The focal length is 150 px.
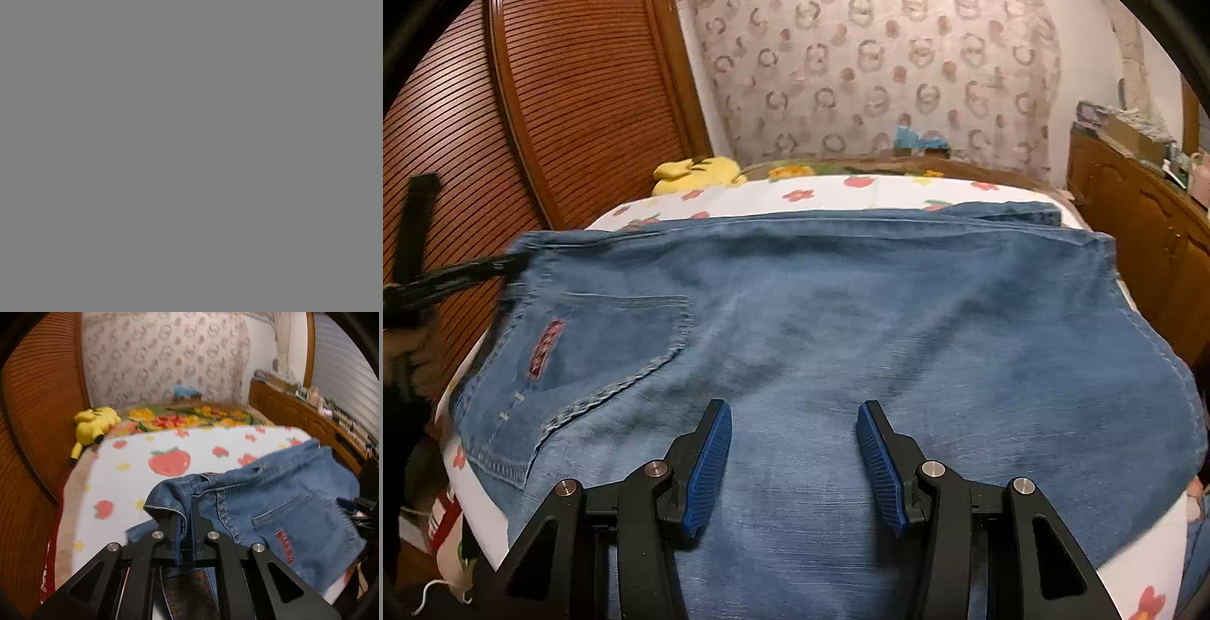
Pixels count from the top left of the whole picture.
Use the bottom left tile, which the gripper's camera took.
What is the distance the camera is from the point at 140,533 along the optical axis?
152 mm

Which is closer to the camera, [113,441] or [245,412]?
[113,441]

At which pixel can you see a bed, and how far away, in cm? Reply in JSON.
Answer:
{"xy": [132, 463], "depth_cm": 27.3}

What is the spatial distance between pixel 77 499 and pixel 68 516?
84 millimetres

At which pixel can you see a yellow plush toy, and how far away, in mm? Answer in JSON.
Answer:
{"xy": [95, 425], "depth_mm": 709}

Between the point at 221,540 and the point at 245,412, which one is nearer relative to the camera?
the point at 221,540

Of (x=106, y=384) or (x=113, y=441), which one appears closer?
(x=113, y=441)

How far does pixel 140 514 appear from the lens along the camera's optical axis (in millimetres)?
195

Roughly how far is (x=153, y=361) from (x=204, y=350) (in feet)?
2.434

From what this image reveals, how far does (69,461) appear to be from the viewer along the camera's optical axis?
0.664 m

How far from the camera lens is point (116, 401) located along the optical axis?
5.968ft

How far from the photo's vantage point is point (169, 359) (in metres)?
1.590

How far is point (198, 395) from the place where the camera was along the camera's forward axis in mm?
1858

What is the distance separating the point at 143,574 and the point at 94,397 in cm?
239.0

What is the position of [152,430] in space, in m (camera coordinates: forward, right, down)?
(0.930, -0.224, -0.276)

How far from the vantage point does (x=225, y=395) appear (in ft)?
6.800

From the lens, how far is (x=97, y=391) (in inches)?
63.97

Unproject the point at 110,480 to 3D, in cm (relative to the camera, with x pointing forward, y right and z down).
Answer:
(23.9, -13.5, 1.5)

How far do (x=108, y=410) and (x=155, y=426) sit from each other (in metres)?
0.396
